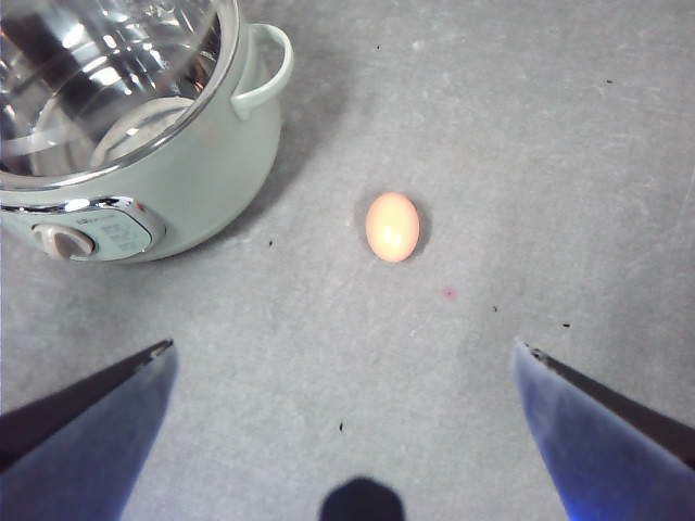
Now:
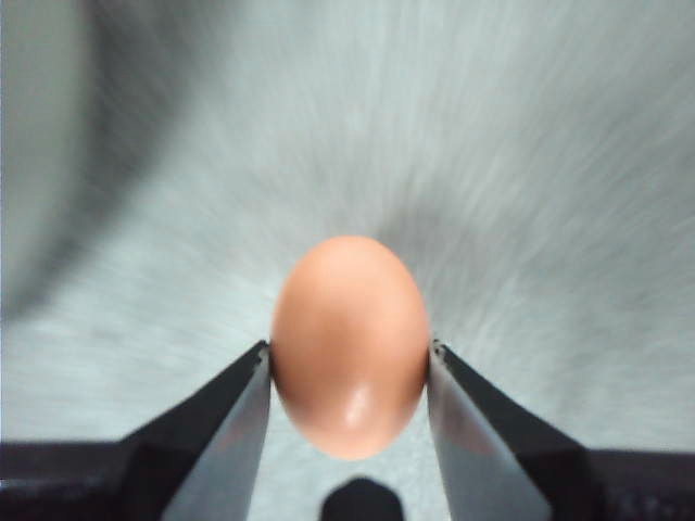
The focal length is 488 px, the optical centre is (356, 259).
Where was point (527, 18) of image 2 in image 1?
[457, 116]
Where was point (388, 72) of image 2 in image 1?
[399, 136]
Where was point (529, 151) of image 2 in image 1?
[460, 165]
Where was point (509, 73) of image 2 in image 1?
[450, 136]
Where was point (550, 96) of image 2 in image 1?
[468, 145]
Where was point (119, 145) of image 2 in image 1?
[280, 166]
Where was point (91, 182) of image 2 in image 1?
[267, 181]
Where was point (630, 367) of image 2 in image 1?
[509, 250]
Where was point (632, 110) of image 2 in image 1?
[503, 149]
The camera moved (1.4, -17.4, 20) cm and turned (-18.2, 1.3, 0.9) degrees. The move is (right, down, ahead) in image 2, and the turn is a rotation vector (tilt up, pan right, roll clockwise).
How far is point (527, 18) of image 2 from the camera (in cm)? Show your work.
Same point in image 1: (457, 116)
Lens distortion: small
With the camera's turn undone = (457, 116) rotated by (18.2, -1.3, -0.9) degrees = (457, -77)
Disparity in y = -77 - 18 = -95 px
Pixels from centre = -77 - 259 = -336 px
Depth = (focal length * move down - pixels from centre * move ahead) / disparity = (488 * (-17.4) - (-336) * 20) / (-95) = (-8491.2 - (-6720)) / (-95) = -1771.2 / (-95) = 18.6 cm
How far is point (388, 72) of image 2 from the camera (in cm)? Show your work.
Same point in image 1: (399, 136)
Lens distortion: small
With the camera's turn undone = (399, 136) rotated by (18.2, -1.3, -0.9) degrees = (390, -50)
Disparity in y = -50 - 72 = -122 px
Pixels from centre = -50 - 259 = -309 px
Depth = (focal length * move down - pixels from centre * move ahead) / disparity = (488 * (-17.4) - (-309) * 20) / (-122) = (-8491.2 - (-6180)) / (-122) = -2311.2 / (-122) = 18.9 cm
